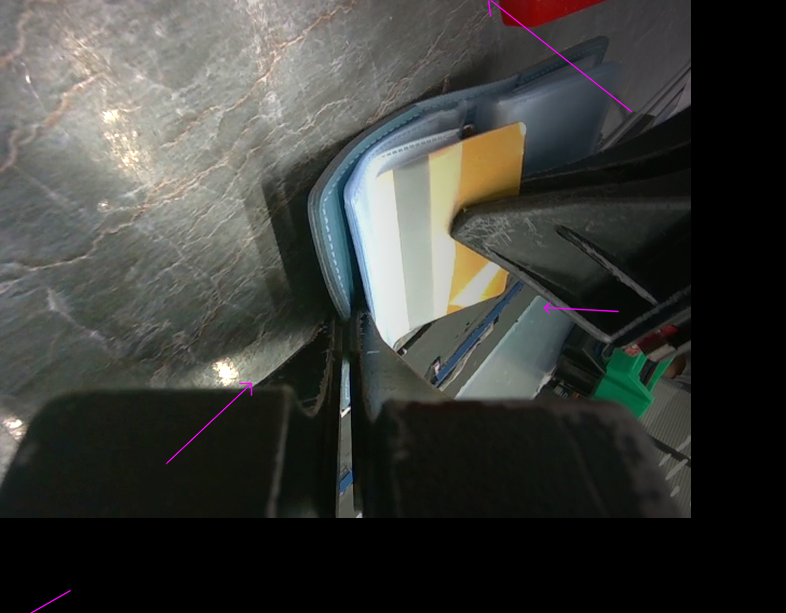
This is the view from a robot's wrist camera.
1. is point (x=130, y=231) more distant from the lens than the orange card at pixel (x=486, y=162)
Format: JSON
{"value": false}
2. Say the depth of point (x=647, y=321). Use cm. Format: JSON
{"value_cm": 15.3}
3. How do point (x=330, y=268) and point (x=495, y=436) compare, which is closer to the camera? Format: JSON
{"value": "point (x=495, y=436)"}
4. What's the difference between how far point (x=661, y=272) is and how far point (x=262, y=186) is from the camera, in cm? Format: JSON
{"value_cm": 4.7}
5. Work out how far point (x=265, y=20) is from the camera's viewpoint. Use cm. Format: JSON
{"value_cm": 8.6}
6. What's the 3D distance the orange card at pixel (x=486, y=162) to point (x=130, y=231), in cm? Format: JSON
{"value_cm": 11.1}
